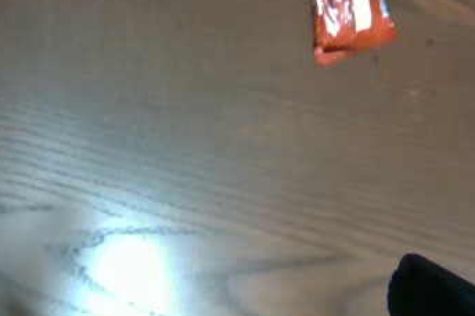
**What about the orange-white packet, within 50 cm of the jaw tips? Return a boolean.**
true

